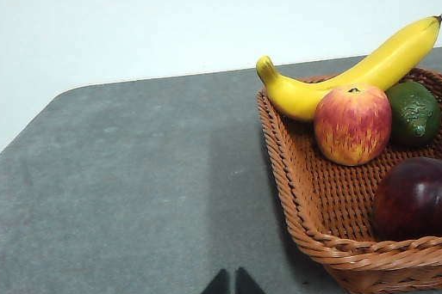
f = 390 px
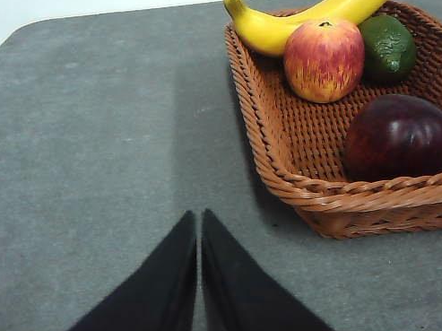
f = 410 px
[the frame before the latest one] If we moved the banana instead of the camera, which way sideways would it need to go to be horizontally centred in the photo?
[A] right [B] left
[B]

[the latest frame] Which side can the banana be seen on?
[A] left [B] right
[B]

